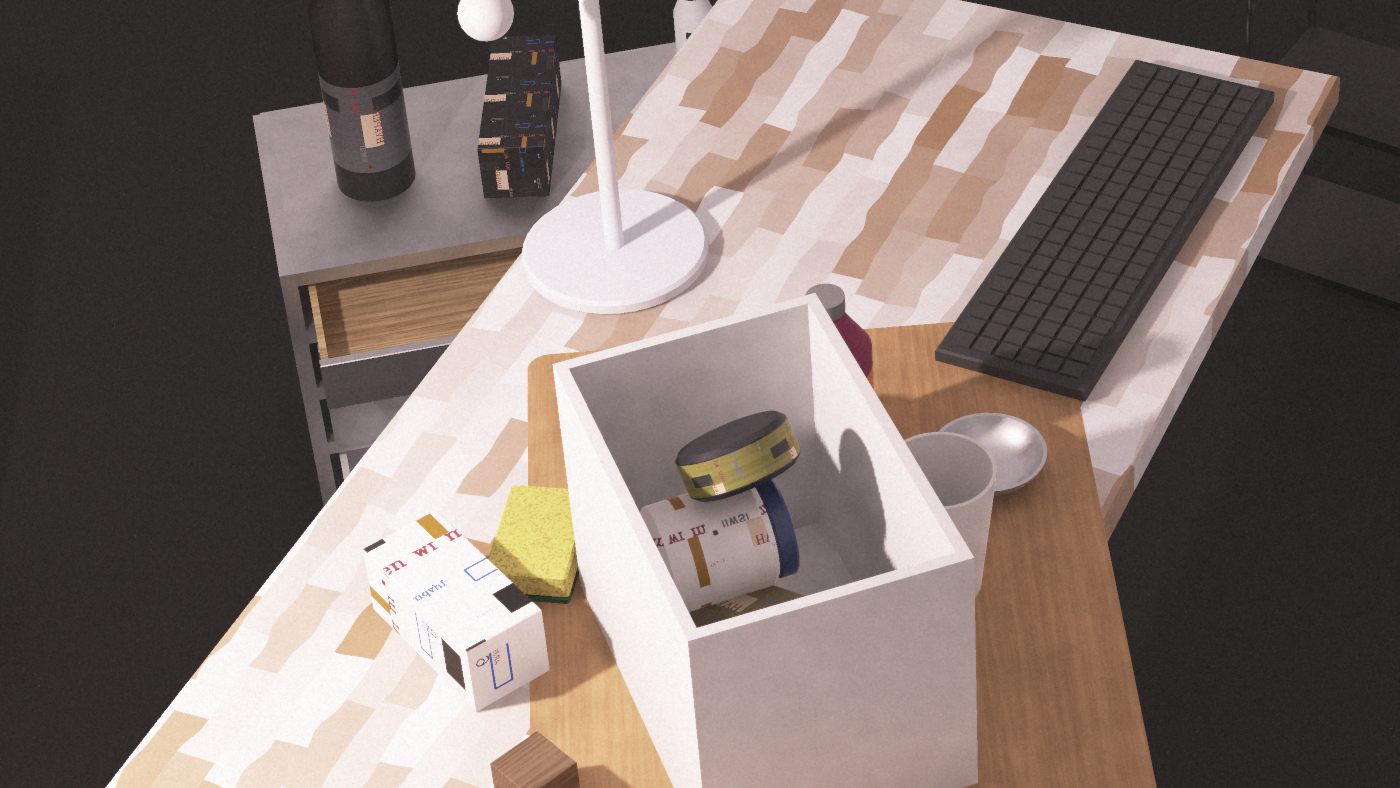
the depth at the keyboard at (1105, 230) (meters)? 2.75 meters
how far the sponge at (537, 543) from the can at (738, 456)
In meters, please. 0.26 meters
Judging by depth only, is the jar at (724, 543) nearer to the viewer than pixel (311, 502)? yes
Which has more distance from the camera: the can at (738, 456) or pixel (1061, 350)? pixel (1061, 350)
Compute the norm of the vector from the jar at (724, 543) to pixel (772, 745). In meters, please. 0.17 meters
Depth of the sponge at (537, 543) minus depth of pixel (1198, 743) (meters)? -1.05 meters
